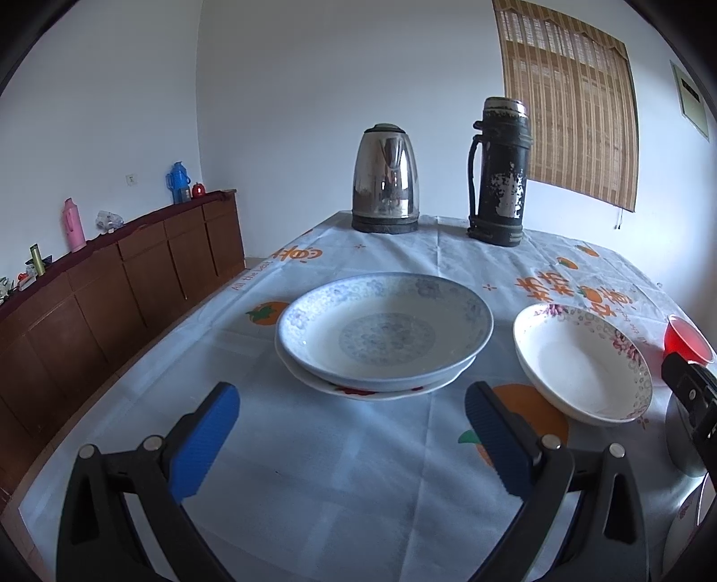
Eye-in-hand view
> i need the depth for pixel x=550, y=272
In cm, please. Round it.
approximately 41 cm
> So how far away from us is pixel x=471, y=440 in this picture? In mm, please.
approximately 161 mm
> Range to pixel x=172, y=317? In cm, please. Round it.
approximately 174 cm
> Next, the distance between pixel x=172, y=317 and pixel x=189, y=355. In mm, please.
approximately 1895 mm
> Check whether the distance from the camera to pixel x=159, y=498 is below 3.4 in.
yes
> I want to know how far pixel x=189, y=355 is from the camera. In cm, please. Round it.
approximately 24 cm
